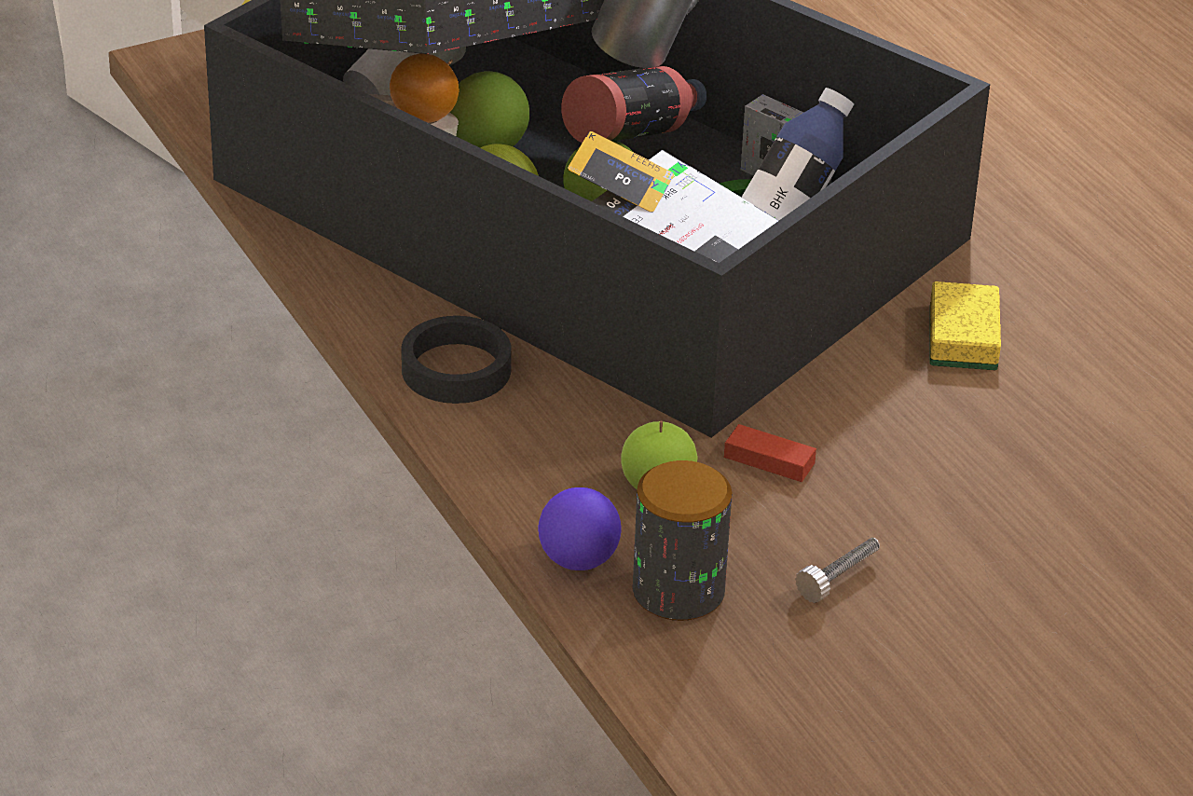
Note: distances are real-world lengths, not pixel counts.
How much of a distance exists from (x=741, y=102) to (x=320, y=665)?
885 mm

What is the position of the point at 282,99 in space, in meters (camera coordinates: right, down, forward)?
(-0.286, -0.272, 2.681)

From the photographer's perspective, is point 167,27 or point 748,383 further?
point 167,27

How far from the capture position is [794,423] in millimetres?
2535

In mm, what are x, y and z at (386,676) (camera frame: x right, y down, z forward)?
(-238, 314, 3325)

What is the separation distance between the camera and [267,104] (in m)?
2.700

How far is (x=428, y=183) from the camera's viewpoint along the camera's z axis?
2.603 meters

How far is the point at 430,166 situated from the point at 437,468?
288mm

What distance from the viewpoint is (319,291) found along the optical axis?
267.0cm

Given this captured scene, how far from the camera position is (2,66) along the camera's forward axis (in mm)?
4336

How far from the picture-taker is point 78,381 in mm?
3740

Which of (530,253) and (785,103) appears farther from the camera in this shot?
(785,103)

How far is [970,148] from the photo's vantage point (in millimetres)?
2685

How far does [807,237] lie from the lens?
2.504 metres

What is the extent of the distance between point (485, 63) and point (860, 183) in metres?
0.581

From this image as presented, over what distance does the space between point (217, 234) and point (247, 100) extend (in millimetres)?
1307
